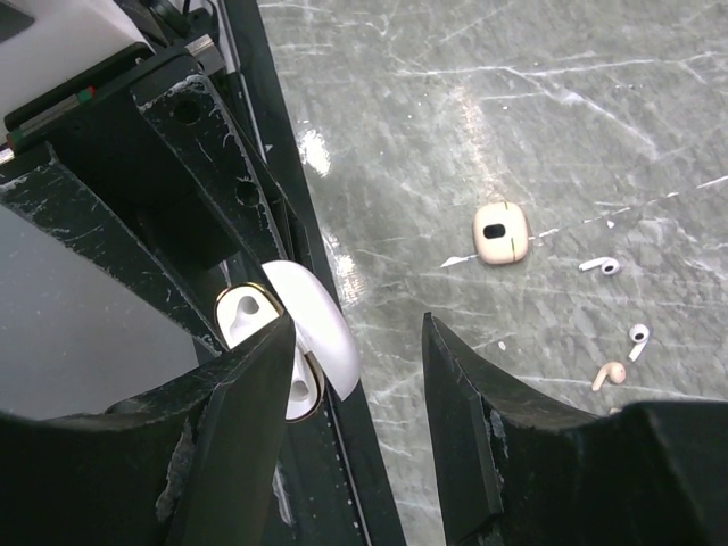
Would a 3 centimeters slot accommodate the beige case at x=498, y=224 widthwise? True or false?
False.
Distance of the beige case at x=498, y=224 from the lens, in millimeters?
Around 386 millimeters.
